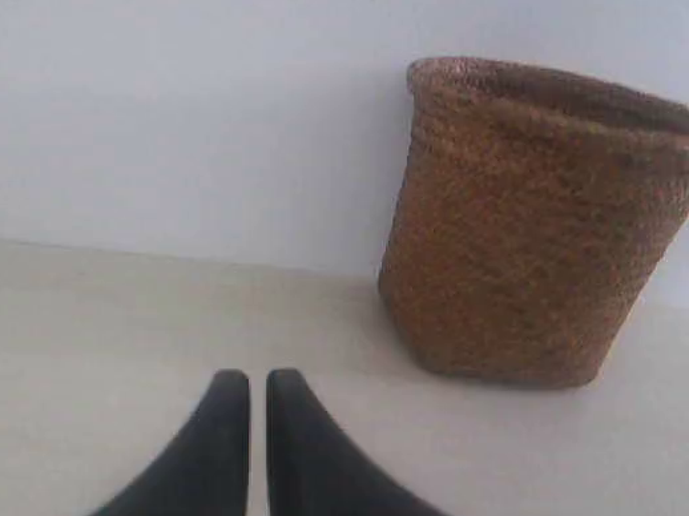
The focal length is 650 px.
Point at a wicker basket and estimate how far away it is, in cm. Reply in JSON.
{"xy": [543, 206], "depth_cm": 45.7}
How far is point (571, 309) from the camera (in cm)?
49.9
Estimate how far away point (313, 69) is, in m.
0.596
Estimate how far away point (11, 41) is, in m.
0.577
